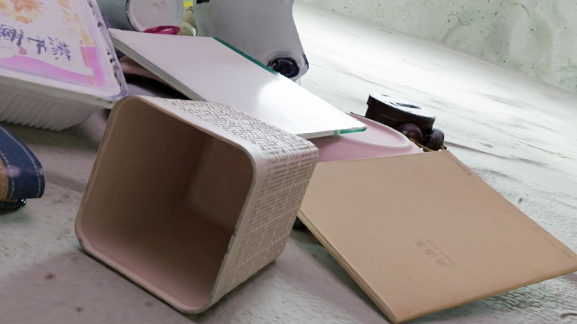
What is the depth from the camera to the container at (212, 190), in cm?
40.1
